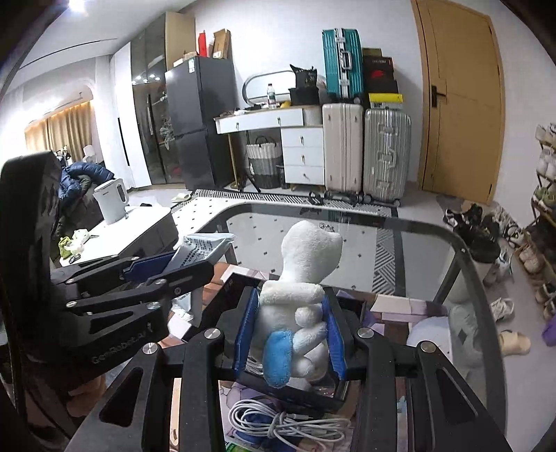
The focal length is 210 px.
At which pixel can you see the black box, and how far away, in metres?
[239, 278], 0.271 metres

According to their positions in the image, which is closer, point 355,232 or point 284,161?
point 355,232

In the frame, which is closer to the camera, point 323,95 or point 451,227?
point 451,227

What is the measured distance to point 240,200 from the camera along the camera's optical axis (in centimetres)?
181.5

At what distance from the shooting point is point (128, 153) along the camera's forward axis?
90.62 inches

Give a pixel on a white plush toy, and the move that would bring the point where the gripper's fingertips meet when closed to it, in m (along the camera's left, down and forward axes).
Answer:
(298, 295), offset (-0.004, -0.008, -0.021)

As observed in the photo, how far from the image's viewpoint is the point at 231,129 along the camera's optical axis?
166.1 cm

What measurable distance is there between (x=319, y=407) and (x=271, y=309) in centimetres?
14.5

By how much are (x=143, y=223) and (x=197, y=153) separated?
1.339 meters

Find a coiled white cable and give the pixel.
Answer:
[284, 420]

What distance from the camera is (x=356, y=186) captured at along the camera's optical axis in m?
1.574

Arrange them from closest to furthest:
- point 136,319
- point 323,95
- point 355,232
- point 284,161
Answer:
point 136,319
point 355,232
point 323,95
point 284,161

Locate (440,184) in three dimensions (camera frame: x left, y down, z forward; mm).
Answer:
(-1508, -554, 1665)

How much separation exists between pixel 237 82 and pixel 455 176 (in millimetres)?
2442

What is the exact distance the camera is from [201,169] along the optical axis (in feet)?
6.493

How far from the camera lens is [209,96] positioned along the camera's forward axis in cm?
158.8

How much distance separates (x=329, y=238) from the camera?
0.129m

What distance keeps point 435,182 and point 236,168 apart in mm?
2030

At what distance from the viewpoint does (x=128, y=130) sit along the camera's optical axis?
2070mm

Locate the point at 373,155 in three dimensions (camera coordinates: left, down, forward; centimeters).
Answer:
(-61.5, -61.5, 137.4)
